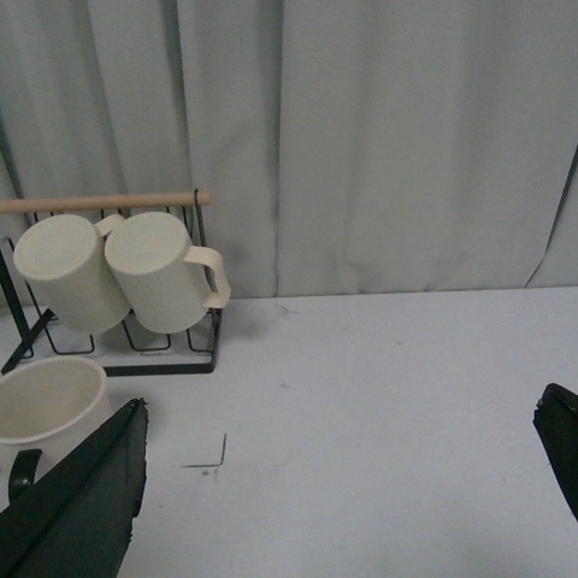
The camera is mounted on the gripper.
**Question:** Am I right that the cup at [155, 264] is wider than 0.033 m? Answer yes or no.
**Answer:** Yes

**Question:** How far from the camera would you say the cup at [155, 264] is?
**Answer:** 0.408 m

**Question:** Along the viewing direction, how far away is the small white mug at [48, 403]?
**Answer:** 0.412 m

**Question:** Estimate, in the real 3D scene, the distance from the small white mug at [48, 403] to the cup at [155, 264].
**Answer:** 0.153 m

